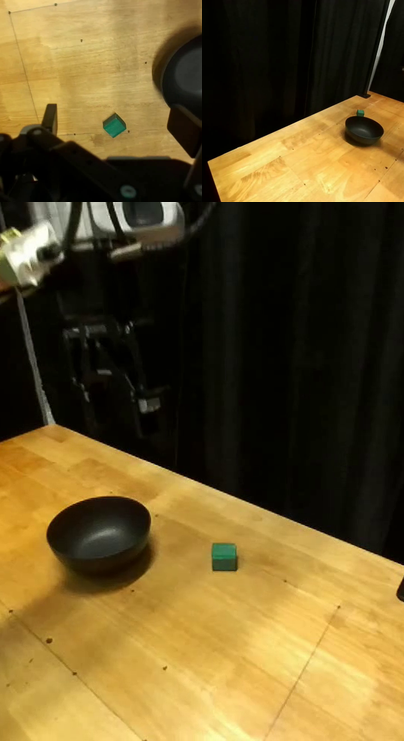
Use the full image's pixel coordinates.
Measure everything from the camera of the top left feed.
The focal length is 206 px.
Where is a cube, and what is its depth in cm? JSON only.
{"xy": [114, 126], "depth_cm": 54.5}
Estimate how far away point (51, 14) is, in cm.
48.7
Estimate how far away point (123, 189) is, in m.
0.069
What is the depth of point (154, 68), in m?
0.489
